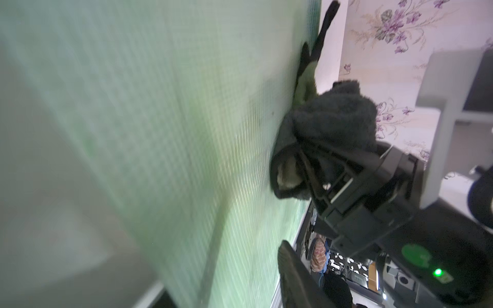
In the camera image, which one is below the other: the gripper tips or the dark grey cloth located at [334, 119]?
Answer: The gripper tips.
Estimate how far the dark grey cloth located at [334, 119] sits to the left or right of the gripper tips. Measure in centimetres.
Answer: 7.3 cm to the right.
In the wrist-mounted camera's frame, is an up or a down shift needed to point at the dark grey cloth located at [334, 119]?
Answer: Up.
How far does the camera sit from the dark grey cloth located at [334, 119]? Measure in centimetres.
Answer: About 13.9 cm.
